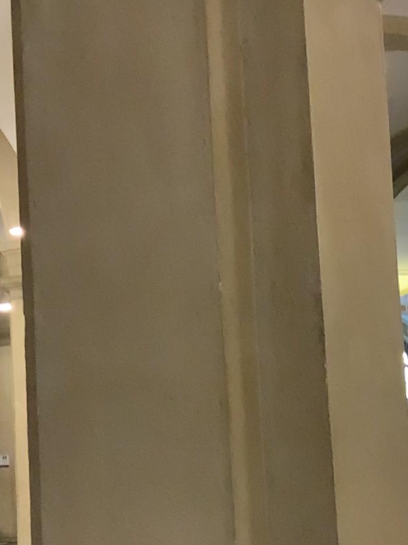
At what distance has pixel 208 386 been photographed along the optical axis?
2.11 m

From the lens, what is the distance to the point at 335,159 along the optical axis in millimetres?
2341

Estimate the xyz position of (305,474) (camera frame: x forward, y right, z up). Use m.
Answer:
(2.14, 0.24, -0.47)

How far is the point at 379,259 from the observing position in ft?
8.48

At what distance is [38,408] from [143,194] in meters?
0.60

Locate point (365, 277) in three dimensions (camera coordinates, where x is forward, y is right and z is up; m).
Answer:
(2.51, 0.44, -0.01)

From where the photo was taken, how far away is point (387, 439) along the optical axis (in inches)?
98.6

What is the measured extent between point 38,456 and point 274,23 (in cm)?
124

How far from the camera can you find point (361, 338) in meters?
2.47

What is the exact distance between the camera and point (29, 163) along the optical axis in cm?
242

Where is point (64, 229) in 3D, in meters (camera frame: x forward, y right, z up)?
(2.37, -0.35, 0.11)

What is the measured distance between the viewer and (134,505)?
7.06ft

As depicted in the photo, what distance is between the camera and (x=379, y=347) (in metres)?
2.54

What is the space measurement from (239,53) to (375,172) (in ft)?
1.65

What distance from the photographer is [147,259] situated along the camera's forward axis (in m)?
2.22
